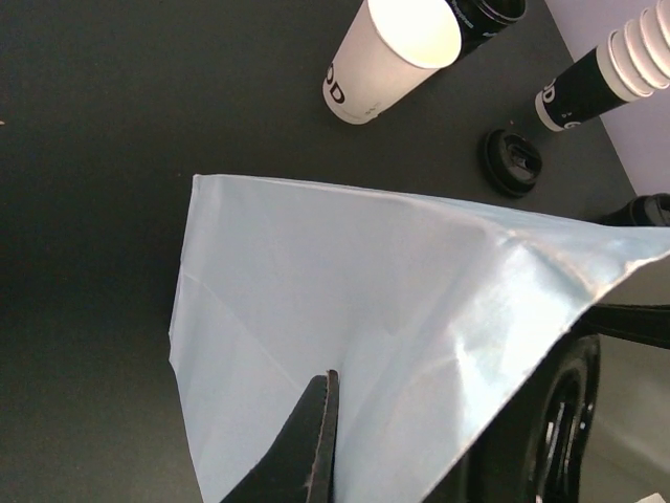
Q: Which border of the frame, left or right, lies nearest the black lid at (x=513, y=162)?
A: right
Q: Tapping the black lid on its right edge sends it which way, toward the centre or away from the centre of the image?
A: toward the centre
